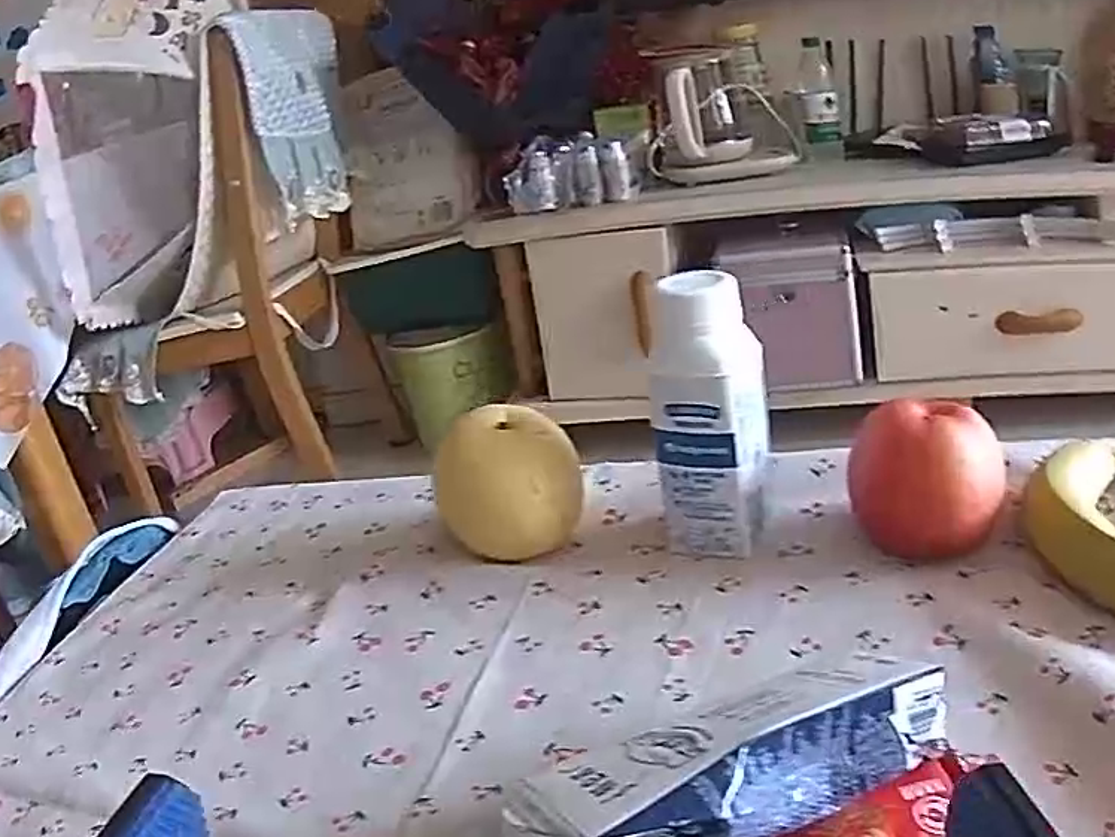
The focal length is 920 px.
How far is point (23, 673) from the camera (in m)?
0.483
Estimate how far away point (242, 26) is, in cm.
119.4
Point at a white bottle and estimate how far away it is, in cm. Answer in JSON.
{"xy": [705, 354], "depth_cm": 40.7}
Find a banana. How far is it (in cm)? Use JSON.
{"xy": [1085, 549], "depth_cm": 35.7}
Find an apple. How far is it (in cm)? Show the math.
Position in the image: (506, 469)
Endpoints: (509, 405), (509, 561)
Size in the image = 561 - 405 = 156 px
Physical size ≈ 8.2 cm
Distance = focal length × physical size / size in the image = 920 × 8.2 / 156 = 48.4 cm
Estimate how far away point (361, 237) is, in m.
1.656
